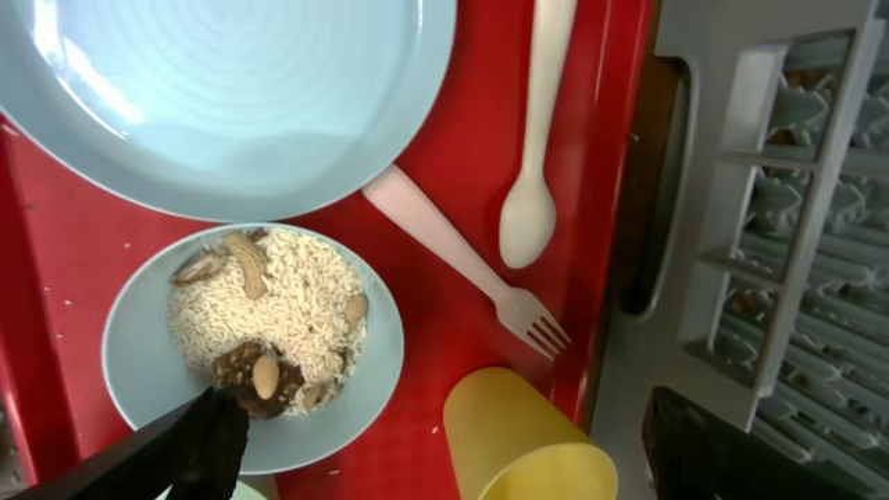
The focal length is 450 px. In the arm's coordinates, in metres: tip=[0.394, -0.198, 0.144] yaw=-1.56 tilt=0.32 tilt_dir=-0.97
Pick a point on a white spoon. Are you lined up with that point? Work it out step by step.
White spoon: at (529, 206)
Going straight down, the gripper lands at: (367, 240)
Error right in the image ≈ 0.086 m
Error up in the image ≈ 0.016 m
Image right, in the arm's axes = (cos(yaw), sin(yaw)) = (cos(-1.56), sin(-1.56)) = (0.011, -1.000)
Image up, in the arm's axes = (-sin(yaw), cos(yaw)) = (1.000, 0.011)
Move = error right × image right + error up × image up = 0.086 × (0.011, -1.000) + 0.016 × (1.000, 0.011) = (0.017, -0.086) m
New position = tip + move = (0.394, -0.198) + (0.017, -0.086) = (0.411, -0.284) m
Length of the move = √(0.017² + (-0.086)²) = 0.088 m
Lined up (within 0.02 m)? 0.088 ≥ 0.02, so no
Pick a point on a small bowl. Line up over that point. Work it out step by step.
Small bowl: at (153, 382)
Going straight down, the gripper lands at: (367, 240)
Error right in the image ≈ -0.100 m
Error up in the image ≈ -0.052 m
Image right, in the arm's axes = (cos(yaw), sin(yaw)) = (cos(-1.56), sin(-1.56)) = (0.011, -1.000)
Image up, in the arm's axes = (-sin(yaw), cos(yaw)) = (1.000, 0.011)
Move = error right × image right + error up × image up = -0.100 × (0.011, -1.000) + (-0.052) × (1.000, 0.011) = (-0.053, 0.099) m
New position = tip + move = (0.394, -0.198) + (-0.053, 0.099) = (0.341, -0.099) m
Length of the move = √((-0.053)² + 0.099²) = 0.112 m
Lined up before the move (within 0.02 m)? 0.112 ≥ 0.02, so no
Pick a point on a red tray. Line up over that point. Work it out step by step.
Red tray: at (81, 236)
Going straight down, the gripper lands at: (367, 240)
Error right in the image ≈ -0.127 m
Error up in the image ≈ 0.009 m
Image right, in the arm's axes = (cos(yaw), sin(yaw)) = (cos(-1.56), sin(-1.56)) = (0.011, -1.000)
Image up, in the arm's axes = (-sin(yaw), cos(yaw)) = (1.000, 0.011)
Move = error right × image right + error up × image up = -0.127 × (0.011, -1.000) + 0.009 × (1.000, 0.011) = (0.008, 0.127) m
New position = tip + move = (0.394, -0.198) + (0.008, 0.127) = (0.402, -0.071) m
Length of the move = √(0.008² + 0.127²) = 0.127 m
Lined up before the move (within 0.02 m)? 0.127 ≥ 0.02, so no
